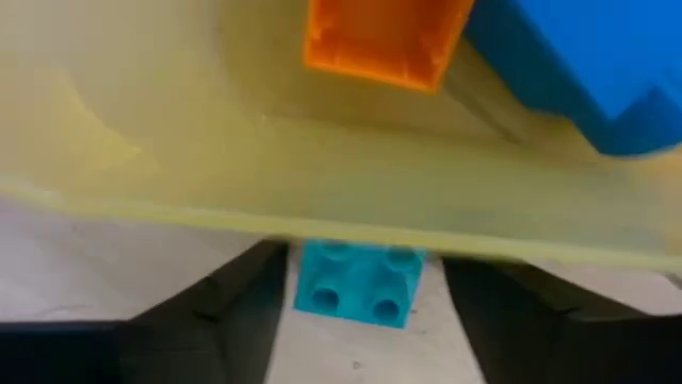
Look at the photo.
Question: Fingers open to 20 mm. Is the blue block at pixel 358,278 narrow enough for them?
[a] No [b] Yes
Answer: [a] No

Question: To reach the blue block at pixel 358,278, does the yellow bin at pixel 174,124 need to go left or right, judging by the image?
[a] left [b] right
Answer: [b] right

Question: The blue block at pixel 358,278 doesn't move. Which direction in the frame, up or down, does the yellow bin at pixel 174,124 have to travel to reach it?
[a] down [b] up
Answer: [a] down

